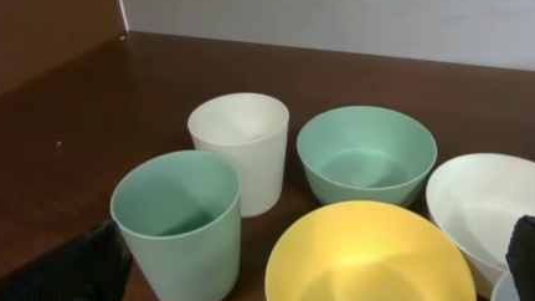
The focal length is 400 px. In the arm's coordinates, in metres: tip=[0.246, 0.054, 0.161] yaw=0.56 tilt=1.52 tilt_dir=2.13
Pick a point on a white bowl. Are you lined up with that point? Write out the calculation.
White bowl: pixel (488, 188)
Where the gripper would land if lowered straight down: below the picture
Gap right in the picture ≈ 0.141 m
Gap up in the picture ≈ 0.196 m
Picture right, in the arm's axes = (cos(yaw), sin(yaw)) = (cos(0.56), sin(0.56)) = (0.847, 0.531)
Picture up, in the arm's axes = (-sin(yaw), cos(yaw)) = (-0.531, 0.847)
Move = gap right × picture right + gap up × picture up = 0.141 × (0.847, 0.531) + 0.196 × (-0.531, 0.847) = (0.015, 0.241) m
New position = tip + move = (0.246, 0.054) + (0.015, 0.241) = (0.261, 0.295) m
Distance to move = √(0.015² + 0.241²) = 0.241 m
Lined up (within 0.02 m)? 0.241 ≥ 0.02, so no
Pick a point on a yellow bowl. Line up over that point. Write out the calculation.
Yellow bowl: pixel (366, 265)
Where the gripper would land if lowered straight down: below the picture
Gap right in the picture ≈ 0.032 m
Gap up in the picture ≈ 0.128 m
Picture right, in the arm's axes = (cos(yaw), sin(yaw)) = (cos(0.56), sin(0.56)) = (0.847, 0.531)
Picture up, in the arm's axes = (-sin(yaw), cos(yaw)) = (-0.531, 0.847)
Move = gap right × picture right + gap up × picture up = 0.032 × (0.847, 0.531) + 0.128 × (-0.531, 0.847) = (-0.041, 0.125) m
New position = tip + move = (0.246, 0.054) + (-0.041, 0.125) = (0.205, 0.179) m
Distance to move = √((-0.041)² + 0.125²) = 0.132 m
Already lined up (within 0.02 m)? 0.132 ≥ 0.02, so no
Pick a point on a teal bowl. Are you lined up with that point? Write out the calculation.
Teal bowl: pixel (366, 148)
Where the gripper would land if lowered straight down: below the picture
Gap right in the picture ≈ 0.044 m
Gap up in the picture ≈ 0.268 m
Picture right, in the arm's axes = (cos(yaw), sin(yaw)) = (cos(0.56), sin(0.56)) = (0.847, 0.531)
Picture up, in the arm's axes = (-sin(yaw), cos(yaw)) = (-0.531, 0.847)
Move = gap right × picture right + gap up × picture up = 0.044 × (0.847, 0.531) + 0.268 × (-0.531, 0.847) = (-0.105, 0.250) m
New position = tip + move = (0.246, 0.054) + (-0.105, 0.250) = (0.141, 0.304) m
Distance to move = √((-0.105)² + 0.250²) = 0.271 m
Lined up (within 0.02 m)? 0.271 ≥ 0.02, so no
